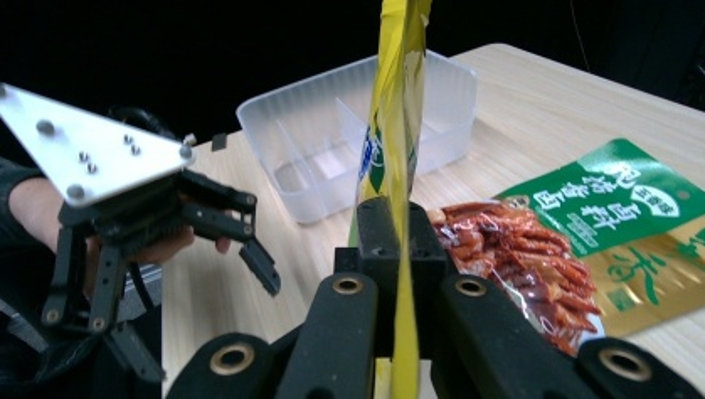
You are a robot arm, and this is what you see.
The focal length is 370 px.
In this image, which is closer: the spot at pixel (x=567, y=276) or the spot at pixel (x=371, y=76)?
the spot at pixel (x=567, y=276)

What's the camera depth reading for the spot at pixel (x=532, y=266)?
about 28.3 cm

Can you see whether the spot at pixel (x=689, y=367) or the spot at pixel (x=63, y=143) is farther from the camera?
the spot at pixel (x=689, y=367)

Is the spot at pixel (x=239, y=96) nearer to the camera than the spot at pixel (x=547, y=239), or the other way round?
the spot at pixel (x=547, y=239)

